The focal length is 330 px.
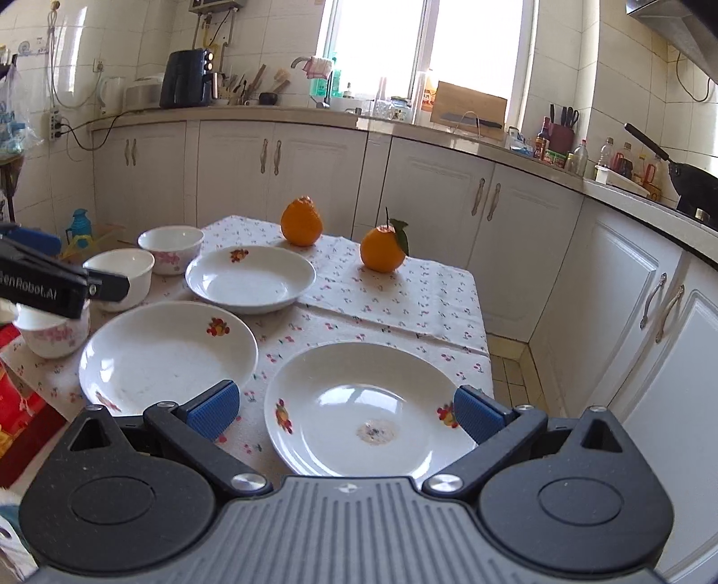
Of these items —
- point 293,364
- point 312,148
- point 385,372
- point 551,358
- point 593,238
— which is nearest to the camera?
point 293,364

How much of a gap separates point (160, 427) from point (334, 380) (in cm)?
25.5

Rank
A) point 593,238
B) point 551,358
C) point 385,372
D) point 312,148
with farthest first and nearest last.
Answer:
point 312,148 > point 551,358 > point 593,238 > point 385,372

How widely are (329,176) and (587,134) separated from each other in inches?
44.93

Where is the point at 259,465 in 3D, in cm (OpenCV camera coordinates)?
(-7.0, 12.3, 23.6)

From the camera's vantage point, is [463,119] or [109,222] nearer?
[463,119]

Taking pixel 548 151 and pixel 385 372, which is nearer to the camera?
pixel 385 372

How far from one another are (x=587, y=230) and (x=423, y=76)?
104.4cm

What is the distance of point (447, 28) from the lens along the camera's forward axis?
1.229 meters

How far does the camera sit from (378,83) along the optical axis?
133.9cm

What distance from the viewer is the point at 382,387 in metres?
0.327

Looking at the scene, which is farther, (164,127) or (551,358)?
(164,127)

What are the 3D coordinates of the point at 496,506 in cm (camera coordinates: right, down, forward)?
(2.6, 3.5, 4.7)

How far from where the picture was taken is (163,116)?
117.8 cm

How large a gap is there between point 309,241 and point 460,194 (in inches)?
29.07

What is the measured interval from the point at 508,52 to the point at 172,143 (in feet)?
5.693

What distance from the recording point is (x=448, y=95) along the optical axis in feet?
4.279

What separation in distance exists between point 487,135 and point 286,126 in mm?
902

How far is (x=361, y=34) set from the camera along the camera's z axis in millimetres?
1344

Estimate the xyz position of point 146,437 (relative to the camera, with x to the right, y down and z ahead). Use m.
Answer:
(-0.056, 0.036, 0.076)

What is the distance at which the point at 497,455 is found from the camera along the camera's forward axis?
0.212ft

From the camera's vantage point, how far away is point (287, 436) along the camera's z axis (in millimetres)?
250

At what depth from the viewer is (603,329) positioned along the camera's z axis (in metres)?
0.741
